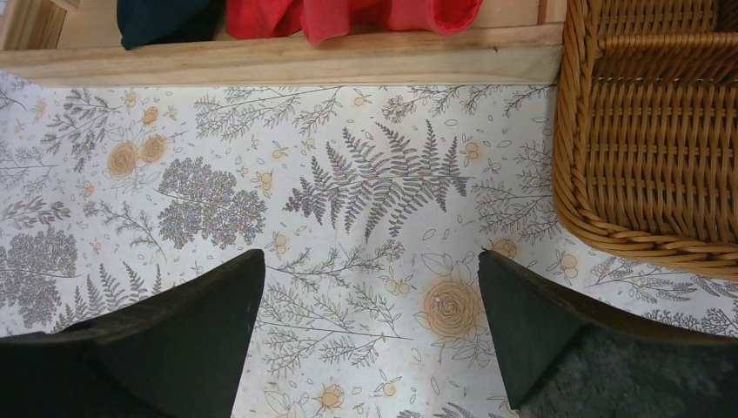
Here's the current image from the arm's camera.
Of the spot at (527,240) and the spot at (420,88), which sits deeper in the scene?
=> The spot at (420,88)
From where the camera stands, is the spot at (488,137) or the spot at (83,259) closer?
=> The spot at (488,137)
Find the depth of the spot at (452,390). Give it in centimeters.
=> 27.0 centimetres
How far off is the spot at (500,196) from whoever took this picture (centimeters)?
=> 28.3 centimetres
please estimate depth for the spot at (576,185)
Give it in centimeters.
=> 21.2 centimetres
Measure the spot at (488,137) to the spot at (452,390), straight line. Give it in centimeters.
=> 19.1 centimetres
